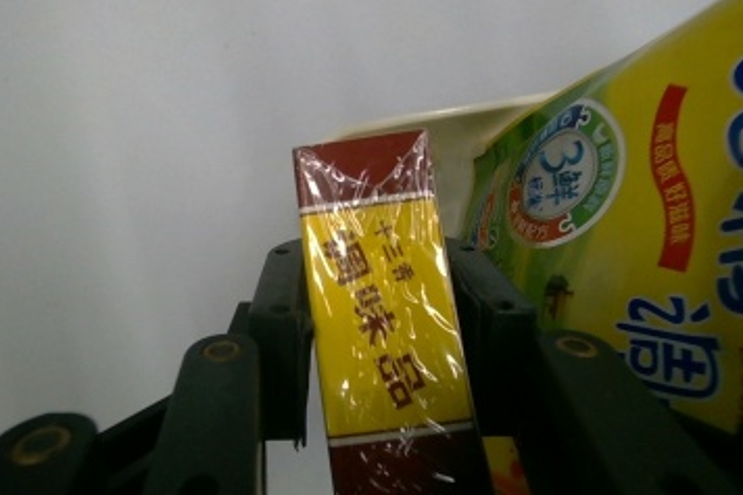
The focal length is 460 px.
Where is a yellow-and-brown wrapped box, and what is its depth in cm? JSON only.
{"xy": [380, 308], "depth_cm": 7.8}
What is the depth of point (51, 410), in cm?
19.5
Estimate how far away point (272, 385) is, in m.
0.075
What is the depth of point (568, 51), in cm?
22.1
